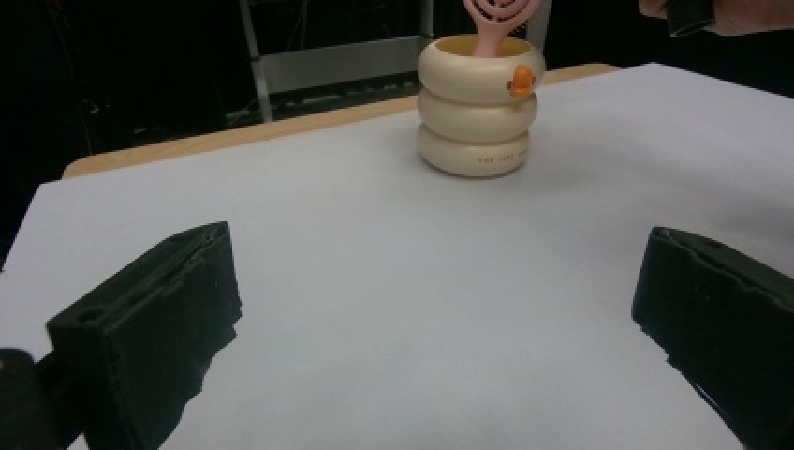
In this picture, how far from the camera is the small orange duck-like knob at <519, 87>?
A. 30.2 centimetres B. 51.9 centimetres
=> A
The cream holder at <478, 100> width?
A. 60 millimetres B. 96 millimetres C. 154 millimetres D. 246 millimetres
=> B
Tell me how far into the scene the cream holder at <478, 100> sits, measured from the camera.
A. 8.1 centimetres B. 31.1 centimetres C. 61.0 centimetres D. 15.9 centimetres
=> B
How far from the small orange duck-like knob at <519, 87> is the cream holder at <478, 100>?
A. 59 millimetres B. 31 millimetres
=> B
